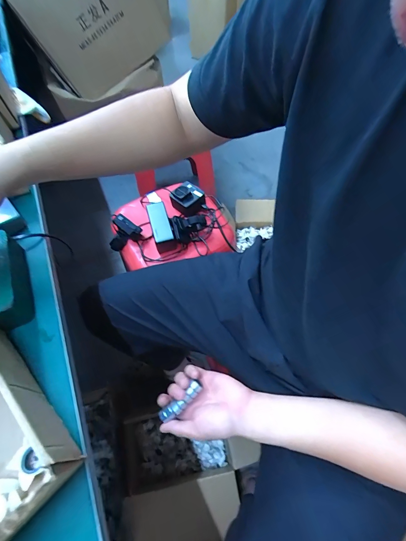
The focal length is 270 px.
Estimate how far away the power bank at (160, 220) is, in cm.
69.5
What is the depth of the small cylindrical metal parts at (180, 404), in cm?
40.6
